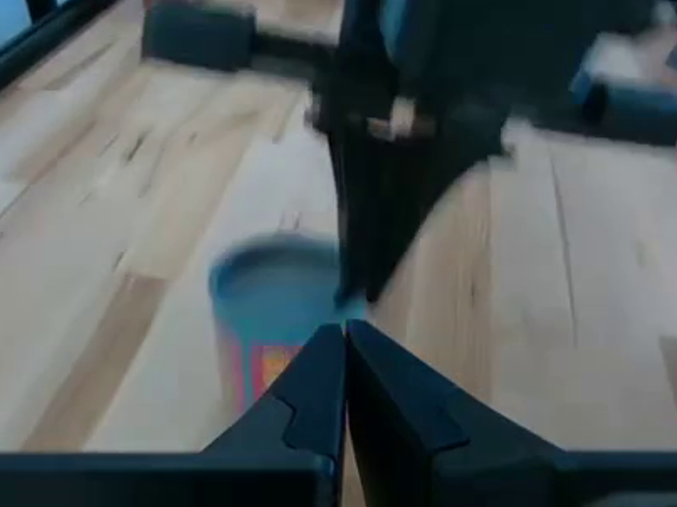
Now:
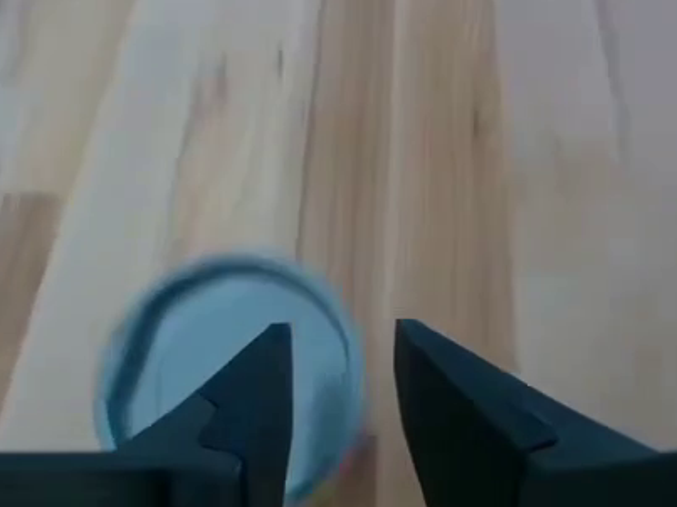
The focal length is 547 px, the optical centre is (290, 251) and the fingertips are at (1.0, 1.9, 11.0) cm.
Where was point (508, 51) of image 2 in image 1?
[499, 250]
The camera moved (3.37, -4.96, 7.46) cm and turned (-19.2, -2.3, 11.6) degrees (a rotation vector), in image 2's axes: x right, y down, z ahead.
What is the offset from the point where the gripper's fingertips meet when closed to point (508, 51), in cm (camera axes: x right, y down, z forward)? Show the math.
Match in image 1: (499, 250)
Lens distortion: too large to triangulate
Estimated depth ≈ 22.9 cm
Right of the camera = (x − centre x) × depth ÷ focal length = (508 − 290) × 22.9 ÷ 547 = 9.1 cm
Down from the camera = (y − centre y) × depth ÷ focal length = (51 − 251) × 22.9 ÷ 547 = -8.4 cm
From the fingertips = (right, down, depth) − fingertips = (9.1, -8.4, 22.9) − (1.0, 1.9, 11.0) = (8.1, -10.3, 11.9) cm
Would closing now pinch that exact spot? no
